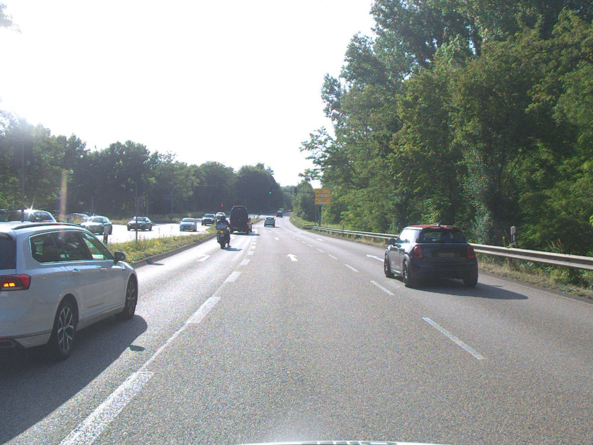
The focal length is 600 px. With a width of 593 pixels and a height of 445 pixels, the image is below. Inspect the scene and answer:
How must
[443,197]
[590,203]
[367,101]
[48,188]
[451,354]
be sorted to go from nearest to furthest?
[451,354]
[590,203]
[443,197]
[48,188]
[367,101]

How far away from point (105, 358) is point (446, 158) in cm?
2832

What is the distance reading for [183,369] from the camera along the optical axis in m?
6.16

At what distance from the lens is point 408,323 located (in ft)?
29.7

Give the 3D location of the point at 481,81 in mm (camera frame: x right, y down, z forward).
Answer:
(7435, -5392, 23728)

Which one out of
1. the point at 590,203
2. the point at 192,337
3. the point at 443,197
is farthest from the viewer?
the point at 443,197

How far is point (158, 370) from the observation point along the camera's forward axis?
20.4ft

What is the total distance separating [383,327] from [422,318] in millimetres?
1158

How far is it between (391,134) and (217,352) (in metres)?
37.3

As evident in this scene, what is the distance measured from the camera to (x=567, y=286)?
13869mm

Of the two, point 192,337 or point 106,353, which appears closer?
point 106,353

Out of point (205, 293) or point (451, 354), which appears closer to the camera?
point (451, 354)

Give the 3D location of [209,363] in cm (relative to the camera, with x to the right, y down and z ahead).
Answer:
(-94, 146, 656)

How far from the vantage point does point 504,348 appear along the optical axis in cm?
728

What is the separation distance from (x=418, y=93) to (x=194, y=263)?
17.7 m

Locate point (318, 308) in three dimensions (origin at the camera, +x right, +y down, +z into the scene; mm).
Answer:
(385, 1457, 10617)

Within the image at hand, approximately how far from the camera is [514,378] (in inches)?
232

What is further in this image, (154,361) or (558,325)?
(558,325)

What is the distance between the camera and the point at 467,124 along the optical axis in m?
25.1

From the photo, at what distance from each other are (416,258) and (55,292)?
885 centimetres

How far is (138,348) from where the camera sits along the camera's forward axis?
24.2 ft

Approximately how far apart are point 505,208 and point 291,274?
1183cm

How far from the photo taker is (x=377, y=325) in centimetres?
891
